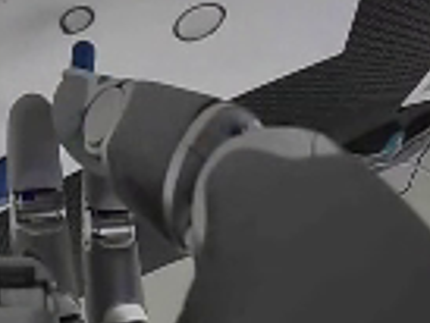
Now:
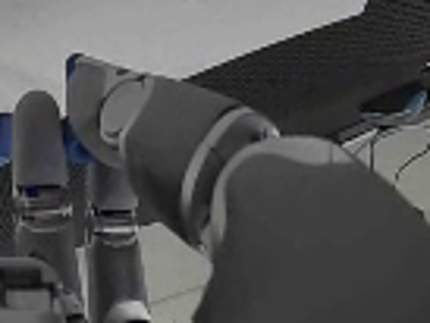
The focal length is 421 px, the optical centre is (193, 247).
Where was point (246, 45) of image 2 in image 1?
[232, 89]
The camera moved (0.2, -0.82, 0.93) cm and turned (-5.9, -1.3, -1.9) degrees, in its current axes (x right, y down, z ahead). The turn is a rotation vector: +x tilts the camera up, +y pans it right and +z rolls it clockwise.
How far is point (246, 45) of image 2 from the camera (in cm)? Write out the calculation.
In image 1: (232, 89)
Lens distortion: too large to triangulate
Estimated depth ≈ 22.6 cm
